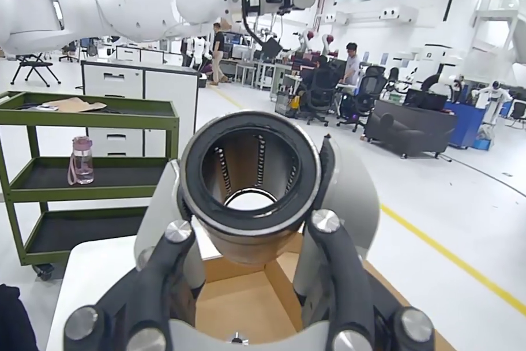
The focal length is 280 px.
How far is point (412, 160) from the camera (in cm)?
299.5
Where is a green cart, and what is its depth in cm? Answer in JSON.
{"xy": [118, 177], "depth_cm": 128.3}
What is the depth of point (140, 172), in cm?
134.8
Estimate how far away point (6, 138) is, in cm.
233.0
